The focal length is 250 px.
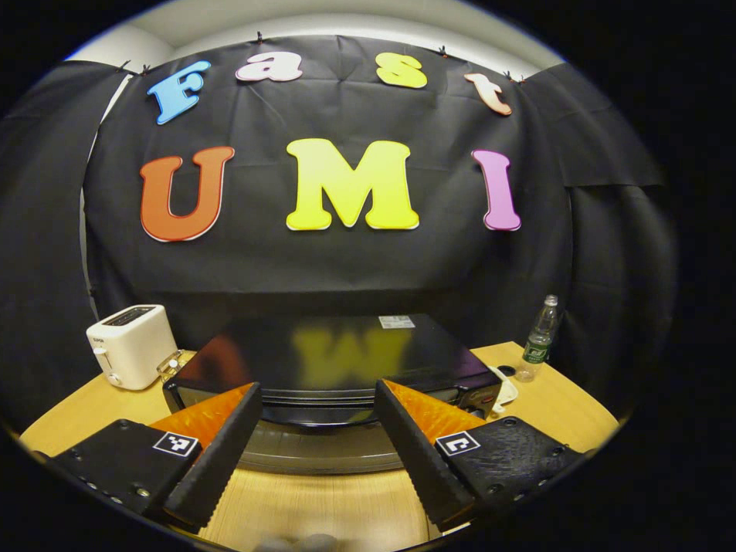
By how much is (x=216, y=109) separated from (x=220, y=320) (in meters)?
0.75

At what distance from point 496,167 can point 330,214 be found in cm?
57.3

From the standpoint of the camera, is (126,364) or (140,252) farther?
(140,252)

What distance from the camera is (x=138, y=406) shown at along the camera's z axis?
0.806 ft

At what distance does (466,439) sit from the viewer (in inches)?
2.66

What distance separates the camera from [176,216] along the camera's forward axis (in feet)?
1.62

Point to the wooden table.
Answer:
(309, 506)

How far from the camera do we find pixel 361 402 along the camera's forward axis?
179 millimetres

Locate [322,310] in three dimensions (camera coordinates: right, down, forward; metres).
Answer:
(-0.110, 0.097, 0.591)

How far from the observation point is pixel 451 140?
63.2 cm

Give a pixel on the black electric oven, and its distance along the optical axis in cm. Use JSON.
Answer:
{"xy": [324, 357], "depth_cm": 25.2}

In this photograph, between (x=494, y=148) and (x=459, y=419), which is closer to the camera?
(x=459, y=419)

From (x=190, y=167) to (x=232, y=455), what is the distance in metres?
0.75

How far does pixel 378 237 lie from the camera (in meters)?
0.61

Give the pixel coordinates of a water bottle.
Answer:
(539, 337)

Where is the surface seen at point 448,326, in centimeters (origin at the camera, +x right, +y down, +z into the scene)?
(24.0, 16.5, 68.3)

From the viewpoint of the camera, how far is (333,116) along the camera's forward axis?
0.58 metres

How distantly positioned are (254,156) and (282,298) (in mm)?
444

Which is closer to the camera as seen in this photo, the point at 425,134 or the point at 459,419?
the point at 459,419

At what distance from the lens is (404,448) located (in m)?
0.09

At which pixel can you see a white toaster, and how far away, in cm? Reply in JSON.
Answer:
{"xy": [131, 345], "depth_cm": 28.8}
